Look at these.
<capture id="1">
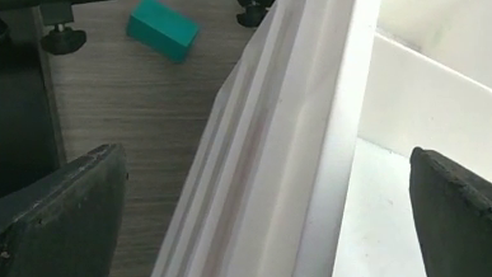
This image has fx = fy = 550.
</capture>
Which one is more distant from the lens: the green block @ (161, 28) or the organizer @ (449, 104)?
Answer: Farther: the green block
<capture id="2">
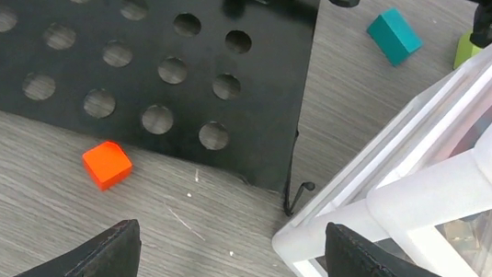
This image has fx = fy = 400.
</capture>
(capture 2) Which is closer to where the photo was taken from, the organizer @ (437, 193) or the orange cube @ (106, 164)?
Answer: The organizer sits closer.
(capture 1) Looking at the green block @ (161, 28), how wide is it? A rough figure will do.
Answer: It measures about 35 millimetres.
